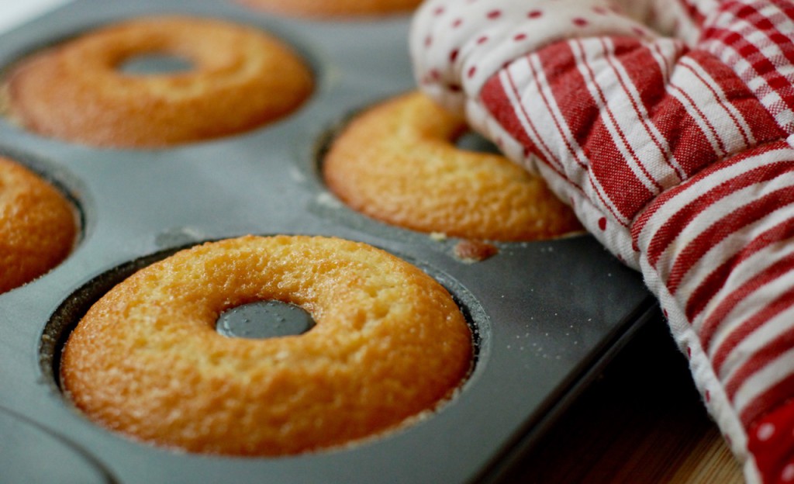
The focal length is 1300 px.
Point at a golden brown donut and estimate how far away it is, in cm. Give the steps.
Position in the image: (267, 379)
Opposite edges: (61, 363), (467, 334)
Apparent size = sqrt((467 - 61)^2 + (363 - 334)^2) = 407 px
True size ≈ 8.0 cm
Distance from the camera = focal length * true size / apparent size = 1300 * 8.0 / 407 = 25.6 cm
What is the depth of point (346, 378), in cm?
24.8
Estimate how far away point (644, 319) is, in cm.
27.4
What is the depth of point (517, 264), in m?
0.289
